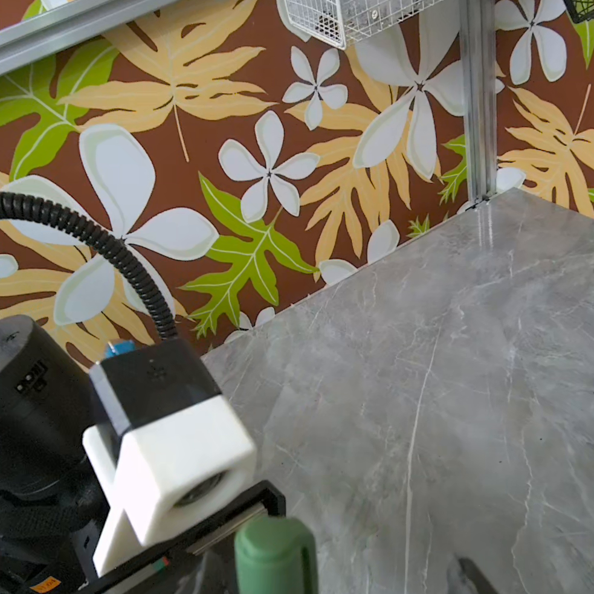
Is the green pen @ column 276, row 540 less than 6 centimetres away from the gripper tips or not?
yes
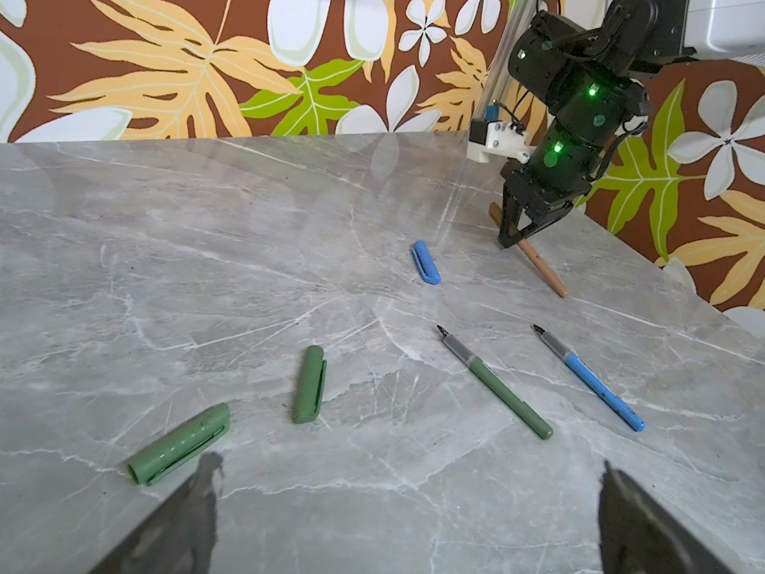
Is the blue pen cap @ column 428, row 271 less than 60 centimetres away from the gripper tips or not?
yes
